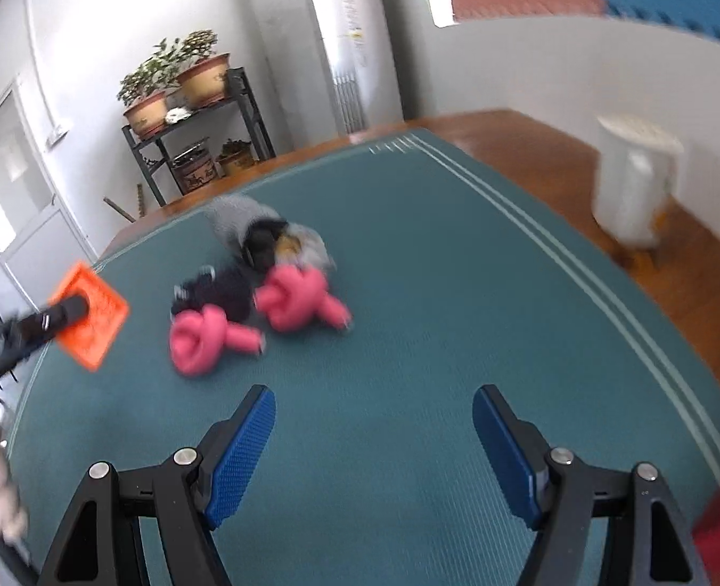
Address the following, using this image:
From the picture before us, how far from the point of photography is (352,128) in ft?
3.710

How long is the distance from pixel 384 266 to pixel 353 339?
0.251 feet

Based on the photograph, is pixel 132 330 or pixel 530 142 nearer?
pixel 132 330

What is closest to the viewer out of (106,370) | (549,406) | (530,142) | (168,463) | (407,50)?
(168,463)

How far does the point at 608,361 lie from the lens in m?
0.154

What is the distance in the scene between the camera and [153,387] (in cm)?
23.3

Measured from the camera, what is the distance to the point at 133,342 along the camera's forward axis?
0.289 meters

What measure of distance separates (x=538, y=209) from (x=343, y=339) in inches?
8.89

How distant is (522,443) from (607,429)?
11.0cm

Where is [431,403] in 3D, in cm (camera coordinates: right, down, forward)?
(4.0, 6.2, 17.3)

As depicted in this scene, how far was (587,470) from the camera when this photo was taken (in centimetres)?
5.7

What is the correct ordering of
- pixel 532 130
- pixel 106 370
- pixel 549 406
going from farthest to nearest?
pixel 532 130, pixel 106 370, pixel 549 406

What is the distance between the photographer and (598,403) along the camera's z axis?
0.456 ft

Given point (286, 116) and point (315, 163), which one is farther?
point (286, 116)

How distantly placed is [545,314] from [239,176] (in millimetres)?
599

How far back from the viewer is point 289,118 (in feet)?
4.259

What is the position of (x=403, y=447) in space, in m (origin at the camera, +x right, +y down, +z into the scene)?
(0.023, 0.081, 0.157)

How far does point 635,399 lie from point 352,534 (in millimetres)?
173

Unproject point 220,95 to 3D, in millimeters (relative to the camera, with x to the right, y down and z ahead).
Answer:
(-600, -844, 1118)

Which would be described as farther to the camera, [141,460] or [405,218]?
[405,218]

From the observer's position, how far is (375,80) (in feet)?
3.515

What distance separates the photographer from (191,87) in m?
1.049

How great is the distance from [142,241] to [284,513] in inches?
22.06
